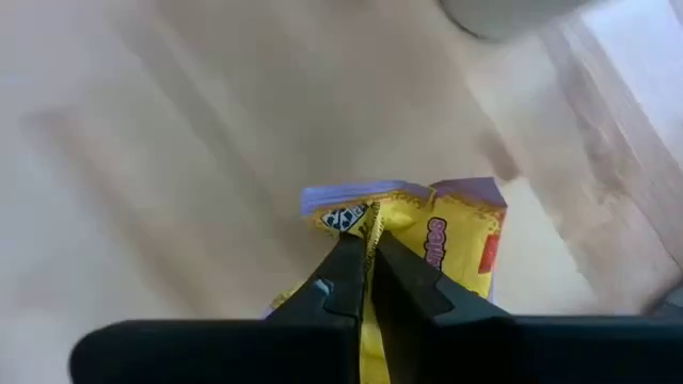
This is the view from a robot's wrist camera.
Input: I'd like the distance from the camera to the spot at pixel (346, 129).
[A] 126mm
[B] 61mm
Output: [A]
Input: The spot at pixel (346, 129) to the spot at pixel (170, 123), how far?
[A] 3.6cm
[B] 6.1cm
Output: [B]
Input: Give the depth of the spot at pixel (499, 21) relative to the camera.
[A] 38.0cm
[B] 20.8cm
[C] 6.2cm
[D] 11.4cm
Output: [D]
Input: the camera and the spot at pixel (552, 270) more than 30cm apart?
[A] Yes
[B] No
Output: [B]
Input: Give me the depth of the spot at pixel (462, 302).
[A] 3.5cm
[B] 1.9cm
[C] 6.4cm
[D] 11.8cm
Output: [C]
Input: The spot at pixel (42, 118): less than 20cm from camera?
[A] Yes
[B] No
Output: [A]
